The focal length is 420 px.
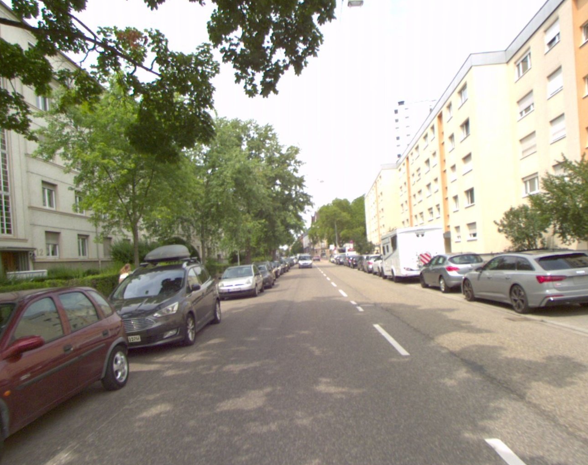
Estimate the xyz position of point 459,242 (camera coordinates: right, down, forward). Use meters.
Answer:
(14.97, 0.93, 36.86)

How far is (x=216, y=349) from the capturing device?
26.3ft

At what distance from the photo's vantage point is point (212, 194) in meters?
29.4

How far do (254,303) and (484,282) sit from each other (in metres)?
8.48

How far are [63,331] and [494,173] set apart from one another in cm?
3214

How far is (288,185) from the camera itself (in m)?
53.6

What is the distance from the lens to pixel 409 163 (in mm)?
60208

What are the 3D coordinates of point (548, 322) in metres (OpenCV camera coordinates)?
(5.75, 2.02, 9.02)

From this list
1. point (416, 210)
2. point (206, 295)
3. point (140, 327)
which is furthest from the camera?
point (416, 210)

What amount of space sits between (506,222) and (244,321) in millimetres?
26034

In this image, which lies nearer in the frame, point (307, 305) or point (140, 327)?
point (140, 327)

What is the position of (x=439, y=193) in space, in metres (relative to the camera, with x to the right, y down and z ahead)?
(15.23, -3.96, 43.07)

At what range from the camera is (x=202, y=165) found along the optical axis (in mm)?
30476

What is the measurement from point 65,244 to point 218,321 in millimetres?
20935

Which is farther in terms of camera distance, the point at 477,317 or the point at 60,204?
the point at 60,204

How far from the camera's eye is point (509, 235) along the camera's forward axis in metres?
27.3

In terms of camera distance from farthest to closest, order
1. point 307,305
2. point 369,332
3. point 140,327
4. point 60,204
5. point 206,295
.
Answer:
point 60,204 → point 307,305 → point 206,295 → point 369,332 → point 140,327

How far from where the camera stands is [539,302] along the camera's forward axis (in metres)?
8.84

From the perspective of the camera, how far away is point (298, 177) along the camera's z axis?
54.3 metres

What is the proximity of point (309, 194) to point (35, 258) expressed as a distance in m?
34.9

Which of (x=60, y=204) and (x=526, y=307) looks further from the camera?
(x=60, y=204)

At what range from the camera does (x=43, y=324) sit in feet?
14.1

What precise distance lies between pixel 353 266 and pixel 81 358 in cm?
4284
